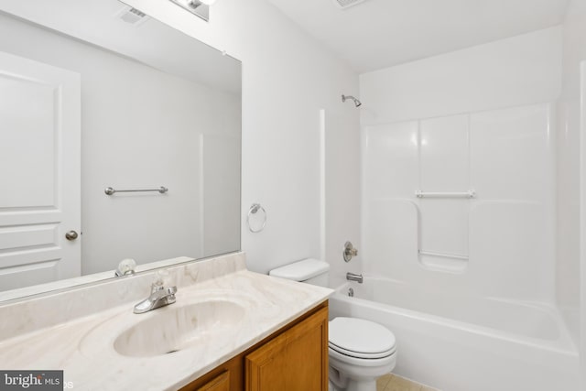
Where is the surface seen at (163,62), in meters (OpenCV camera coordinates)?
(-0.56, -0.57, 1.23)

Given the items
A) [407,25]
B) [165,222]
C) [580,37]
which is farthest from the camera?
[407,25]

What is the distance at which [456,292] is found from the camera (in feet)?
7.68

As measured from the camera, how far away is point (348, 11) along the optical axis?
6.10ft

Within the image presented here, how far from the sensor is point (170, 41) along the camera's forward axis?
125 centimetres

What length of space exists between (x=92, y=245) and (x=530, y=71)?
115 inches

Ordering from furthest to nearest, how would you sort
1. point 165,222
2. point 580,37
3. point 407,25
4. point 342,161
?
point 342,161 → point 407,25 → point 580,37 → point 165,222

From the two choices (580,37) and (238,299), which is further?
(580,37)

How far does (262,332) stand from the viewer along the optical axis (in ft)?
2.72

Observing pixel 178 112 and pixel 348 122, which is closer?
pixel 178 112

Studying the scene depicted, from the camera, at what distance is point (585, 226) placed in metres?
1.35

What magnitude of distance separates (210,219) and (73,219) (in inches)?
22.1

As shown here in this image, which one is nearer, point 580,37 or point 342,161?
point 580,37

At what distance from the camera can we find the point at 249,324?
0.88m

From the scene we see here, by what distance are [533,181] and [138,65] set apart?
8.60 ft

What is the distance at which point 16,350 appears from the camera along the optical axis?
0.73 meters

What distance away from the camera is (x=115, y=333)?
83 cm

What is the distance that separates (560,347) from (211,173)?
76.5 inches

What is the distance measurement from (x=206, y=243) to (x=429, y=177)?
79.1 inches

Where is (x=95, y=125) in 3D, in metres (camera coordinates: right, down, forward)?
(-0.70, -0.25, 1.00)

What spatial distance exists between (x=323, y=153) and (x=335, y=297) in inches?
42.3

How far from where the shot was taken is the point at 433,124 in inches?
97.6

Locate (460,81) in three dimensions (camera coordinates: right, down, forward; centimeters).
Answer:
(140, -95, 237)
